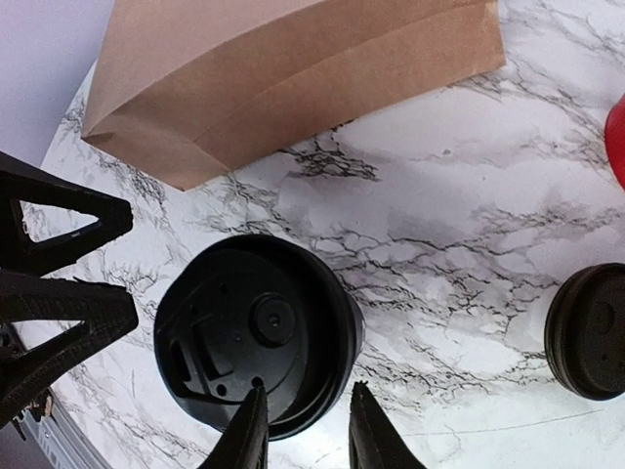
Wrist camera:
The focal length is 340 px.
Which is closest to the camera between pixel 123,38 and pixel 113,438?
pixel 123,38

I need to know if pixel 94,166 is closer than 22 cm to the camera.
no

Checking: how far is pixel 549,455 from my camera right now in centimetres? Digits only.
15.2

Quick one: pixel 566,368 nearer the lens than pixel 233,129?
yes

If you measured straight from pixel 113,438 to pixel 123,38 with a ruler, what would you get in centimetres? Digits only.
39.1

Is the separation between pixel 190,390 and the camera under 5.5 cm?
no

